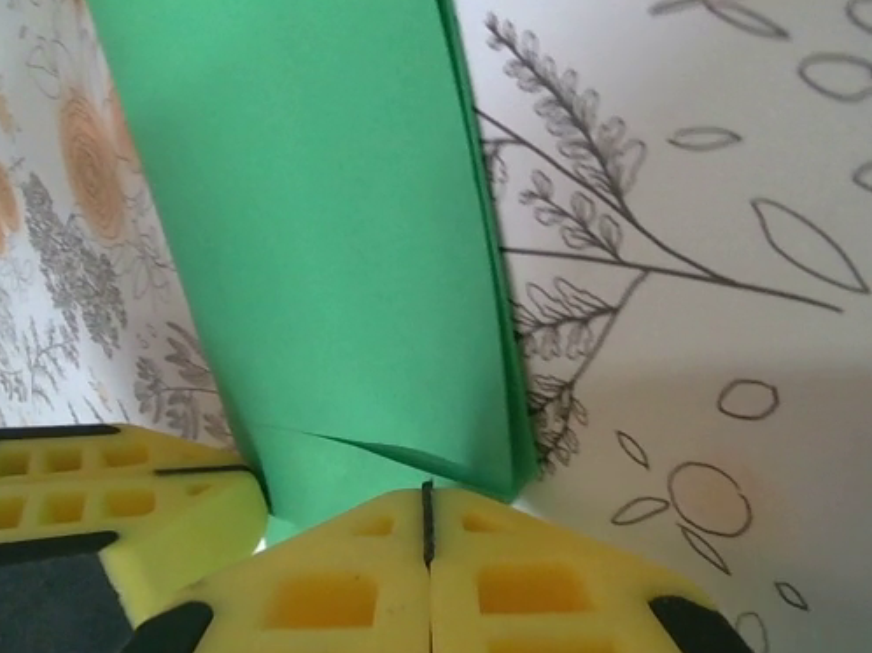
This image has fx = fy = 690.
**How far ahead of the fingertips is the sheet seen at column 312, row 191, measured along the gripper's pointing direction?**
1.3 inches

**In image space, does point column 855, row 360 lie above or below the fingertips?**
above

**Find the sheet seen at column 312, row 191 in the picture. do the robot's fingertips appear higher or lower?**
lower

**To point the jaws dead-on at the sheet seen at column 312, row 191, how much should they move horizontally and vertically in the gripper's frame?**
0.7 inches to the left and 1.4 inches up

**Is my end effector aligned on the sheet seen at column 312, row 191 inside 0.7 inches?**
no

